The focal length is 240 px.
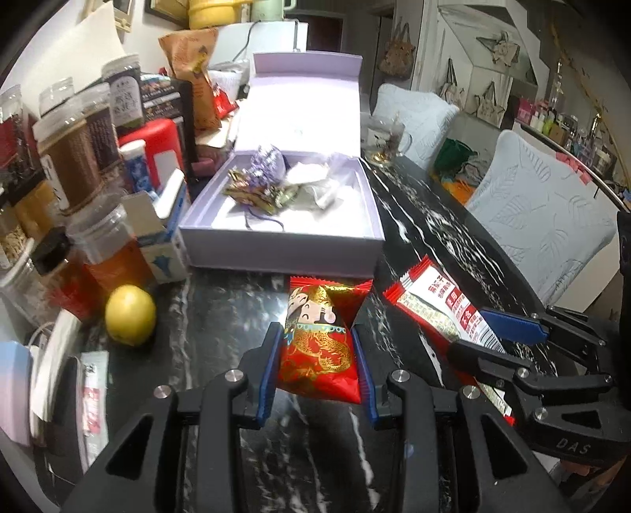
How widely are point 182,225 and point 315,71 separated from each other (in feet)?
1.41

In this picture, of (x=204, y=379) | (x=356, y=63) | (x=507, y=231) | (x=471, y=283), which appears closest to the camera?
(x=204, y=379)

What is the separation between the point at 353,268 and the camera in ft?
0.88

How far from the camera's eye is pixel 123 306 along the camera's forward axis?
16.7cm

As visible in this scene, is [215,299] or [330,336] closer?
[330,336]

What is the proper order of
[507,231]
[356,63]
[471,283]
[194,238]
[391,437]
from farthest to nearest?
[507,231] → [356,63] → [471,283] → [194,238] → [391,437]

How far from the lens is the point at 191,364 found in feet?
0.62

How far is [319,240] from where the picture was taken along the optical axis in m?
0.24

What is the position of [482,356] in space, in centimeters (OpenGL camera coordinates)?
(9.0, -4.8, -10.0)

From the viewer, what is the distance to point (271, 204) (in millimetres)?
336

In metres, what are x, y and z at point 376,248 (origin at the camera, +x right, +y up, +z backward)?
(0.065, 0.020, -0.246)

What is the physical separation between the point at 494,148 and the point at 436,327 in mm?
2338

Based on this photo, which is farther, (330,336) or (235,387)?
(330,336)

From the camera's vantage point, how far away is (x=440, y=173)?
190.0cm

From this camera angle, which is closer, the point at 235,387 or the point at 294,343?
the point at 235,387

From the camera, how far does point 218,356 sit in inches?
7.82

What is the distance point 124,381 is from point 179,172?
252mm

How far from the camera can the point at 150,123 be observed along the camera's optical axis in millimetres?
243

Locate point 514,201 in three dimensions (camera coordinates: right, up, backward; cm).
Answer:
(55.3, 17.9, -47.8)

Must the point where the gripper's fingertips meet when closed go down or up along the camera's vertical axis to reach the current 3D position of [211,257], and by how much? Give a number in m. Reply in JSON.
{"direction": "up", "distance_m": 0.046}

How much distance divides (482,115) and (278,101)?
8.016ft

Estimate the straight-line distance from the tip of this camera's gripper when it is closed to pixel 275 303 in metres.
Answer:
0.12

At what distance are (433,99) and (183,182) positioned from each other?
2.878 feet

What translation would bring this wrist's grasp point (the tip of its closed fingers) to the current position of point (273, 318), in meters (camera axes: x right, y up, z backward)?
(-0.039, -0.016, -0.103)

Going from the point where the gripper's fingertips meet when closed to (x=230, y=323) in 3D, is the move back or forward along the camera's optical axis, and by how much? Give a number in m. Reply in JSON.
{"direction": "forward", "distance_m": 0.093}

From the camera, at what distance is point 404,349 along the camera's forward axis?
0.711 ft

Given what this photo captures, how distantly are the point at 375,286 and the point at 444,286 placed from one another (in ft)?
0.40
